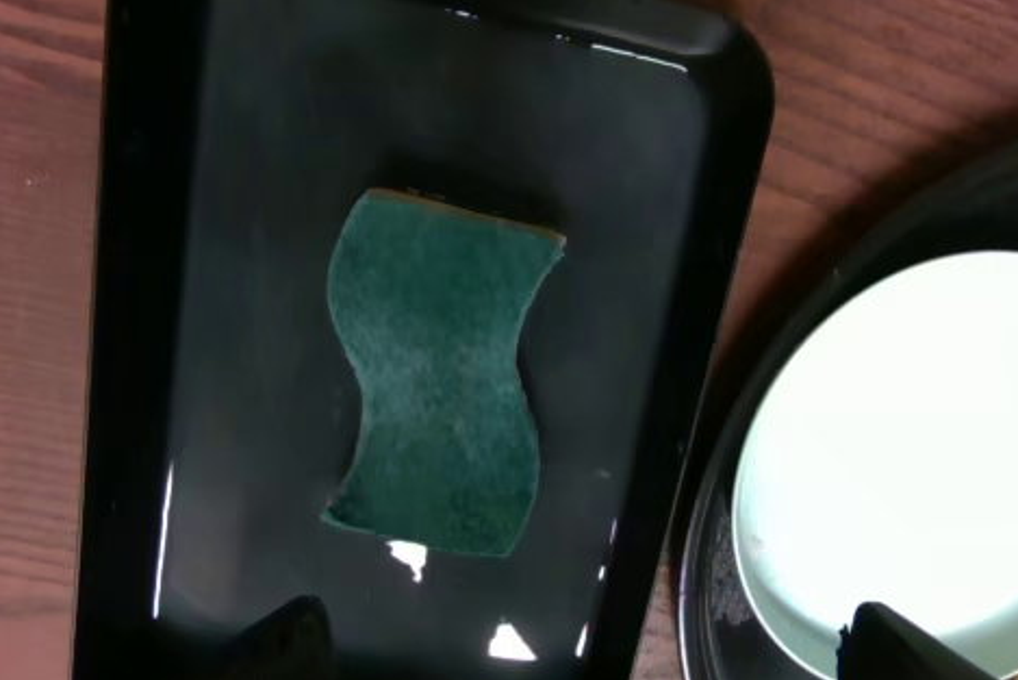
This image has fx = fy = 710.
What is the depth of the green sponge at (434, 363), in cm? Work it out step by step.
Physical size ≈ 11.1 cm
Edges: (416, 541), (451, 207)
Size in pixels = √((451 - 416)² + (541 - 207)²) = 336 px
Depth = focal length · physical size / size in pixels = 710 · 11.1 / 336 = 23.5 cm
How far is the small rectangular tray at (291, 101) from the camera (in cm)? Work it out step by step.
Physical size ≈ 19.0 cm
Edges: (92, 359), (699, 393)
Size in pixels = √((699 - 92)² + (393 - 359)²) = 608 px
Depth = focal length · physical size / size in pixels = 710 · 19.0 / 608 = 22.2 cm
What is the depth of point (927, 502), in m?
0.295
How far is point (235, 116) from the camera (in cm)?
23.0
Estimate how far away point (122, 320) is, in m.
0.214
